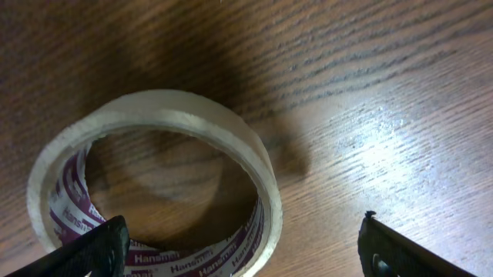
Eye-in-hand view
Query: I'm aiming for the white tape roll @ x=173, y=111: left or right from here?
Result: left
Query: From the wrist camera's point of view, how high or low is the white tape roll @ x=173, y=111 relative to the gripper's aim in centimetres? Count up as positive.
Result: +4.8
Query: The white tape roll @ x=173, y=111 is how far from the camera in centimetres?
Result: 7.3
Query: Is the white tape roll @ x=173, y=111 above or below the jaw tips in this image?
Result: above
